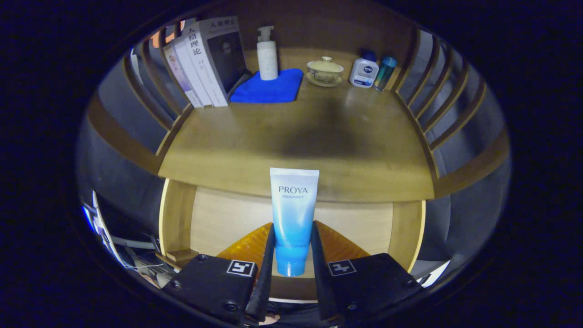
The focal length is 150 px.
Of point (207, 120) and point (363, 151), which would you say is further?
point (207, 120)

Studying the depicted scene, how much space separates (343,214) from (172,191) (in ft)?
1.22

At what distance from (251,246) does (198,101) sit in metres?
0.35

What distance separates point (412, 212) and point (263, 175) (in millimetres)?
290

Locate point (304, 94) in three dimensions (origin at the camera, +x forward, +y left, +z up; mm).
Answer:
(290, -20, 184)

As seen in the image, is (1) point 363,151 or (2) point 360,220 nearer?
(1) point 363,151

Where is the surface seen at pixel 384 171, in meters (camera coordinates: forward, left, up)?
(0.205, -0.143, -0.011)

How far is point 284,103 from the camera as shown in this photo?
0.27 meters

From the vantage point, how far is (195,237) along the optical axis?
253 mm

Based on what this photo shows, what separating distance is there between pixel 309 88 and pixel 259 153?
22.2 cm

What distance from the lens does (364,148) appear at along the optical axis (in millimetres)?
225

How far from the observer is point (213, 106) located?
11.02 inches

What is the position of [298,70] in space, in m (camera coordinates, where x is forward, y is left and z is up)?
(0.315, -0.008, 0.299)

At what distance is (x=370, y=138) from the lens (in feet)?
0.77

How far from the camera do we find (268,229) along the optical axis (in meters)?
0.12

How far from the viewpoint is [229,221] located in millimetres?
281

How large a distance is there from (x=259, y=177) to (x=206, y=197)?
0.687 feet

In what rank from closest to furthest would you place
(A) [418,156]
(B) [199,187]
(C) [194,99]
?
1. (A) [418,156]
2. (C) [194,99]
3. (B) [199,187]

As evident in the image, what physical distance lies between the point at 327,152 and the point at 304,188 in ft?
0.40

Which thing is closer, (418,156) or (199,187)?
(418,156)

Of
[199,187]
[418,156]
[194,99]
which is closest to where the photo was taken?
[418,156]

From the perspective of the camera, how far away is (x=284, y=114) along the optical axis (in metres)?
0.26

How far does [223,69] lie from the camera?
0.698 ft
